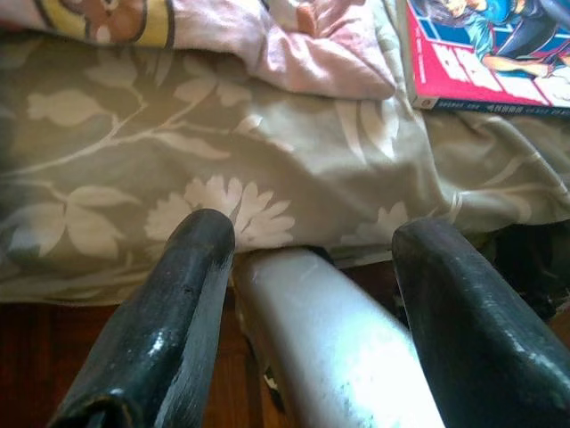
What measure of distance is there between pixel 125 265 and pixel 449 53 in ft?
0.97

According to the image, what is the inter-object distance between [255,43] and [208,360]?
0.20 metres

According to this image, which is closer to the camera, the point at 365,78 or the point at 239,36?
the point at 239,36

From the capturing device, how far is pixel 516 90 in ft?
0.92

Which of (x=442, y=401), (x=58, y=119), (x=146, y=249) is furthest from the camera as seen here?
(x=146, y=249)

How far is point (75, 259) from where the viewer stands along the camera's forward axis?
24.4cm

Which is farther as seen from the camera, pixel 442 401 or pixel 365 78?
pixel 365 78

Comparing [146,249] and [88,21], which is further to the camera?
[146,249]

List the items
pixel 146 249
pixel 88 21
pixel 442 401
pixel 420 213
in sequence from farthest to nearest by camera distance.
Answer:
pixel 420 213 → pixel 146 249 → pixel 88 21 → pixel 442 401

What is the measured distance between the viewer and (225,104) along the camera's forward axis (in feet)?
0.79

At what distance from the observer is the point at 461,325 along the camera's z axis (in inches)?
2.58

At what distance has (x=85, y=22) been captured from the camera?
19.5 centimetres

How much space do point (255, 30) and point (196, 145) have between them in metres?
0.08

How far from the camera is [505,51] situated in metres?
0.29

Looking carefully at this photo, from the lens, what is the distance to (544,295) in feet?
1.30

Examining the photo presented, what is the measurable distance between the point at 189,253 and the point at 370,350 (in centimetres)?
12.9

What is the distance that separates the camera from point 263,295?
0.24 metres

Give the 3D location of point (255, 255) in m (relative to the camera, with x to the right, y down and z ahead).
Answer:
(-0.026, 0.032, 0.287)

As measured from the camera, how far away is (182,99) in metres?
0.23

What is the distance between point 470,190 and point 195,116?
0.22 meters

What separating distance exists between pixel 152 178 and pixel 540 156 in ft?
0.98

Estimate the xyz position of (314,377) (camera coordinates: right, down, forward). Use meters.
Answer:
(0.013, 0.075, 0.167)

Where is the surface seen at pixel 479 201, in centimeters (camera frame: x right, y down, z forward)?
(15.8, -1.2, 29.4)
